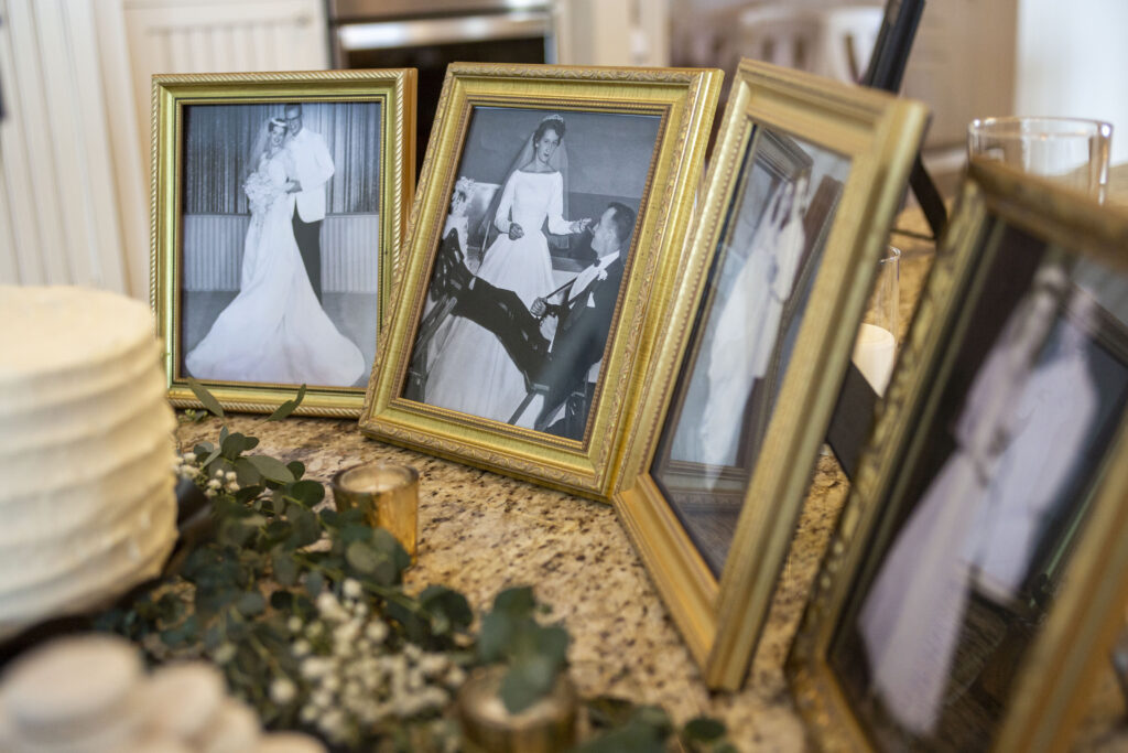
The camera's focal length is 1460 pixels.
the framed photo of couple seen at <758, 344> max extent: 29.8 cm
the ornate gold frame seen at <809, 367> real-world length: 27.8 cm
the ornate gold frame seen at <809, 367> depth: 64.7 cm
